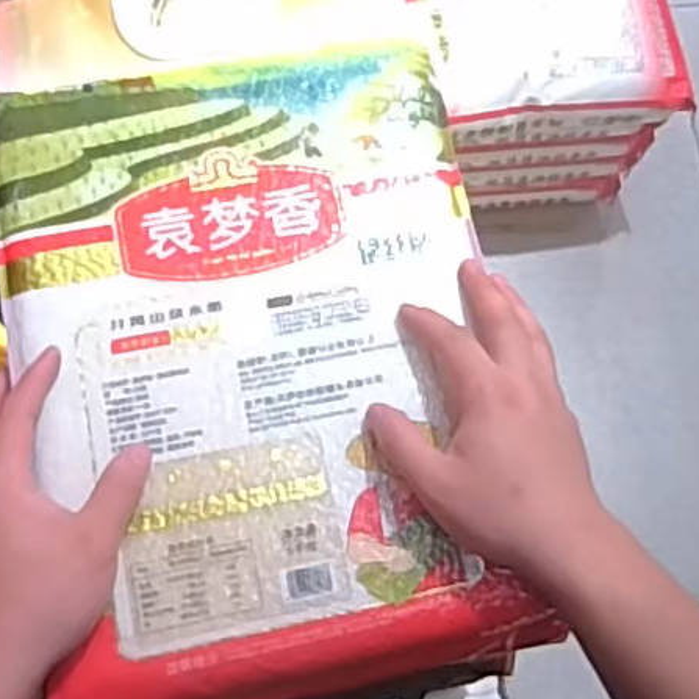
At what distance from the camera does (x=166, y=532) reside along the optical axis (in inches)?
19.24

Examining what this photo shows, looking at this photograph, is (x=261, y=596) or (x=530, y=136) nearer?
(x=261, y=596)

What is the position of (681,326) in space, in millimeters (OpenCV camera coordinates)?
(625, -44, 1744)

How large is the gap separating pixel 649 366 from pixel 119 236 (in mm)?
1363

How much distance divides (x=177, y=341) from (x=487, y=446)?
0.181 m

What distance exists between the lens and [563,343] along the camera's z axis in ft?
5.708

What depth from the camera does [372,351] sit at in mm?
520

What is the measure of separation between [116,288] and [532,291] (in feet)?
4.278

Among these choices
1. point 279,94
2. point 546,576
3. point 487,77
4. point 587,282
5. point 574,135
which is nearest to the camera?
point 546,576

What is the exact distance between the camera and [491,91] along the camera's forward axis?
1.348 m

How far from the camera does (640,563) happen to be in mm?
453

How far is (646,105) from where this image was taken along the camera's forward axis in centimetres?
140.9

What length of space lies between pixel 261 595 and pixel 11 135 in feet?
0.990

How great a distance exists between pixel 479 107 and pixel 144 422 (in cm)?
98.0

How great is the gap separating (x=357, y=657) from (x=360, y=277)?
206 millimetres

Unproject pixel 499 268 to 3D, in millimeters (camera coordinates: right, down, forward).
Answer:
(286, -155, 1774)

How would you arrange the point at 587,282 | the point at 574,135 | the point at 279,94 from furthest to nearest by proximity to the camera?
1. the point at 587,282
2. the point at 574,135
3. the point at 279,94

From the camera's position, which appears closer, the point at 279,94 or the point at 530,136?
the point at 279,94

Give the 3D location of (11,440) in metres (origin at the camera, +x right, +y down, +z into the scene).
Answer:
(-0.169, 0.045, 0.473)

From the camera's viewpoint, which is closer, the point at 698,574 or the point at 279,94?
the point at 279,94

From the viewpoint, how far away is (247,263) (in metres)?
0.533

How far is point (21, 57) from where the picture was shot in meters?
0.606

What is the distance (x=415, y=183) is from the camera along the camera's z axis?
21.83 inches
